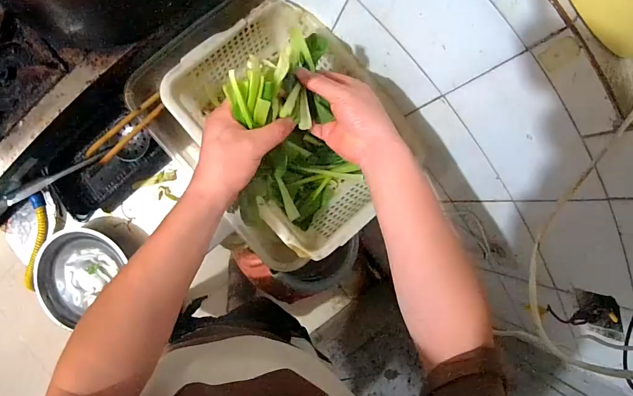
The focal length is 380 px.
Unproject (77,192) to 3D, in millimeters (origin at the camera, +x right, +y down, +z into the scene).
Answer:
(-363, -9, 495)

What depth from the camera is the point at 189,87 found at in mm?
472

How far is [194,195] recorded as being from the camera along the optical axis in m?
0.334

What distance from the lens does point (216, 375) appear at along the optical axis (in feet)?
1.109

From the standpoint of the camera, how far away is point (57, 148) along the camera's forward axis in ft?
1.479

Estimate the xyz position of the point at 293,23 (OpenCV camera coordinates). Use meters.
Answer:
(-0.021, -0.244, 0.490)

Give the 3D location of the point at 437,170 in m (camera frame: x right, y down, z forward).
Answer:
(0.179, -0.039, 0.529)

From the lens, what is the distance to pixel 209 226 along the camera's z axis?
0.340 m

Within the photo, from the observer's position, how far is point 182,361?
0.355 meters

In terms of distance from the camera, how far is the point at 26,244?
19.27 inches

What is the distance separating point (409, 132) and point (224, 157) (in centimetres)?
28.1

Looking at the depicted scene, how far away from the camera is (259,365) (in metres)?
0.357

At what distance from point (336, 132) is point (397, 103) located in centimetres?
14.5

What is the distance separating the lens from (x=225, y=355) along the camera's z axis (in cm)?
36.9
